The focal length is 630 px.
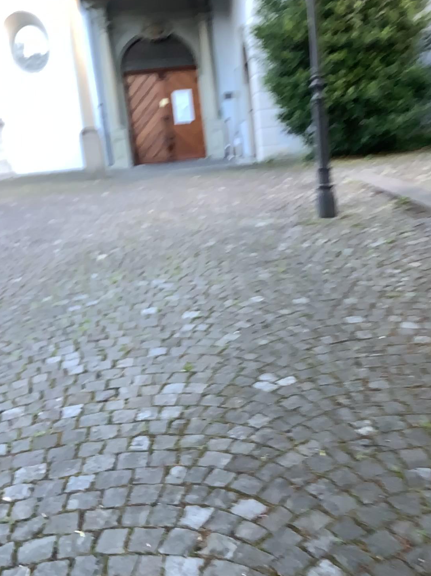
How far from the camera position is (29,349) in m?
3.44

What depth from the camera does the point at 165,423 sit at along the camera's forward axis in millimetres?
2513

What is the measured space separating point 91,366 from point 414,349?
1552 millimetres

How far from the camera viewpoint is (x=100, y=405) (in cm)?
272

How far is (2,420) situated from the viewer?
2.71 m

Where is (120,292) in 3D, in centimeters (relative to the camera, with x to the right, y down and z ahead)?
(-62, 3, 419)

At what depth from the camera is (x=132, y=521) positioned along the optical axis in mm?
1967

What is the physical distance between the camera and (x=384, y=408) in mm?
2443

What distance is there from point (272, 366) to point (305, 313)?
681mm

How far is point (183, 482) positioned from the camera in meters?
2.13

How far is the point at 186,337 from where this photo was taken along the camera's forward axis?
3325mm

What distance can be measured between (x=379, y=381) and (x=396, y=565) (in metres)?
1.07

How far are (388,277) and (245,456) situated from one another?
6.82 ft

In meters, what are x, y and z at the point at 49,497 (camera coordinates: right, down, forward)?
(-0.55, 0.70, 2.14)

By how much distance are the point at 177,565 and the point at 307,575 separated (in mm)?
363

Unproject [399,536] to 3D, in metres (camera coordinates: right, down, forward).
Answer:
(0.52, 0.70, 1.77)

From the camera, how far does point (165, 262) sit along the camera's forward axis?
188 inches
